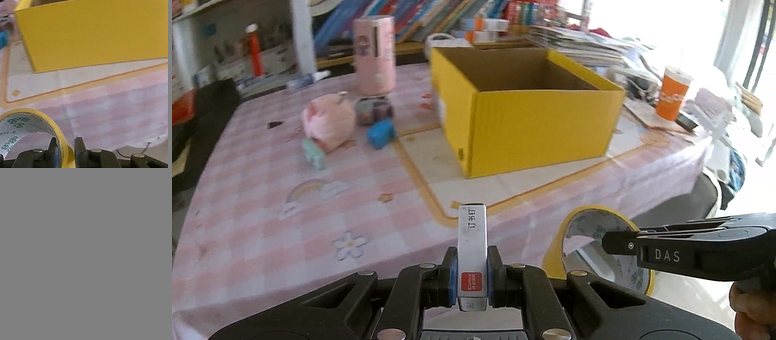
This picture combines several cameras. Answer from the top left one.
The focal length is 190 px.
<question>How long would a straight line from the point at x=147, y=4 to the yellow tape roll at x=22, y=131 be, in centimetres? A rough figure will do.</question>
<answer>23</answer>
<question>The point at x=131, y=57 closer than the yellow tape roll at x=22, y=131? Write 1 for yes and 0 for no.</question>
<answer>0</answer>
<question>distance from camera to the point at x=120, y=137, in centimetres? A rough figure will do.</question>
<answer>35</answer>
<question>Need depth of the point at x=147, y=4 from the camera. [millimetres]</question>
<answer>252</answer>
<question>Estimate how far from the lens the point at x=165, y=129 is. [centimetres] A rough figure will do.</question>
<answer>38</answer>
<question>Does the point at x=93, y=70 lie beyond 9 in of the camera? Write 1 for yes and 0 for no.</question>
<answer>1</answer>
